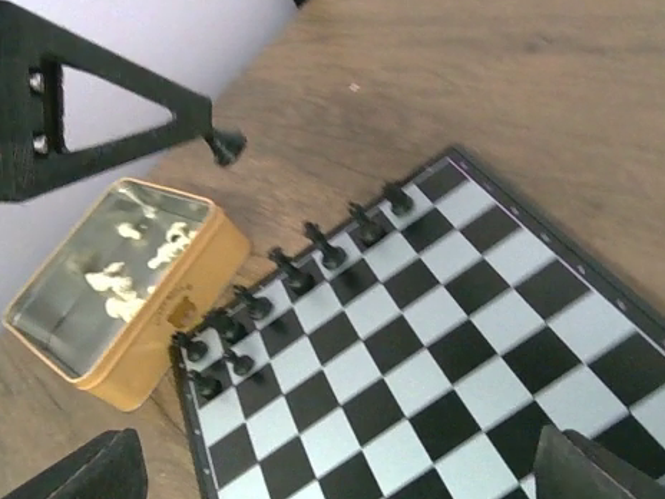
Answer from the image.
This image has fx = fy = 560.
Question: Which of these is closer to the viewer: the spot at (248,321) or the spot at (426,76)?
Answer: The spot at (248,321) is closest.

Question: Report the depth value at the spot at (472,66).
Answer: Roughly 51.1 cm.

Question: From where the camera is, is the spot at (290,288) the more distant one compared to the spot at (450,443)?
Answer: yes

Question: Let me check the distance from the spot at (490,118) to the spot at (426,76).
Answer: That's roughly 10.3 cm.

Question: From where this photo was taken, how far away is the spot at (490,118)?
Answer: 45.8 cm or so.

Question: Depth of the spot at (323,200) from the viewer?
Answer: I'd estimate 49.5 cm.

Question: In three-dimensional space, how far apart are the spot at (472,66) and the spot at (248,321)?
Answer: It comes to 30.5 cm.

